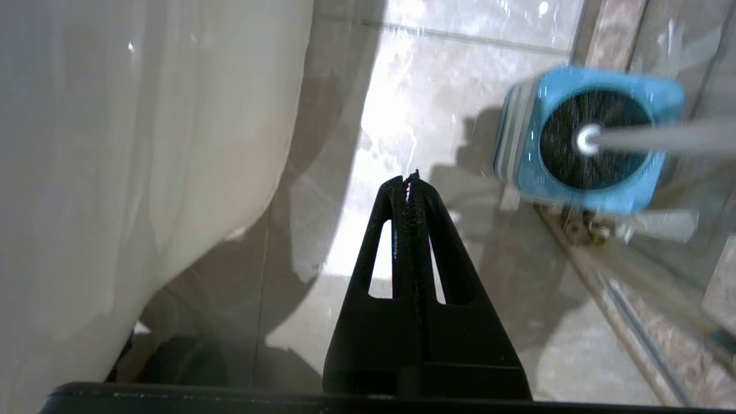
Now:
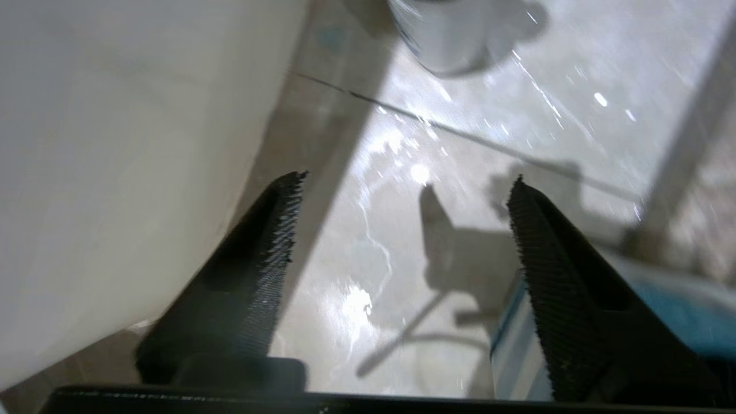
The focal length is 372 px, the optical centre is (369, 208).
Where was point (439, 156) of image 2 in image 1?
[433, 54]
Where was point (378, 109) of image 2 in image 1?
[384, 30]
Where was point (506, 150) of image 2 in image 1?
[478, 39]
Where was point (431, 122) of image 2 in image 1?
[424, 30]
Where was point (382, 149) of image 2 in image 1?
[393, 59]
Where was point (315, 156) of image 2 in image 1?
[345, 75]
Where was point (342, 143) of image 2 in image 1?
[364, 60]
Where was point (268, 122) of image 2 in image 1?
[304, 58]
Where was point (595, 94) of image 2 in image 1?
out of view
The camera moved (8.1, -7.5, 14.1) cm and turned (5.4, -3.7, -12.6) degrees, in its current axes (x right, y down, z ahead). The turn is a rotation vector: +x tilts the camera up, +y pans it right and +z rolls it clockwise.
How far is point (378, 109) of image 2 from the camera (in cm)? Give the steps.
Same point in image 1: (384, 30)
Lens distortion: small
Corrected for the turn = (384, 30) rotated by (-5.4, 3.7, 12.6) degrees = (441, 80)
Disparity in x = 441 - 378 = 63 px
Pixels from centre = 441 - 369 = 72 px
Depth = (focal length * move right - pixels from centre * move ahead) / disparity = (372 * 8.1 - 72 * 14.1) / 63 = (3013.2 - 1015.2) / 63 = 1998 / 63 = 31.7 cm
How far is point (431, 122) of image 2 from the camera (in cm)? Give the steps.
Same point in image 1: (424, 30)
Lens distortion: small
Corrected for the turn = (424, 30) rotated by (-5.4, 3.7, 12.6) degrees = (479, 87)
Disparity in x = 479 - 431 = 48 px
Pixels from centre = 479 - 369 = 110 px
Depth = (focal length * move right - pixels from centre * move ahead) / disparity = (372 * 8.1 - 110 * 14.1) / 48 = (3013.2 - 1551) / 48 = 1462.2 / 48 = 30.5 cm
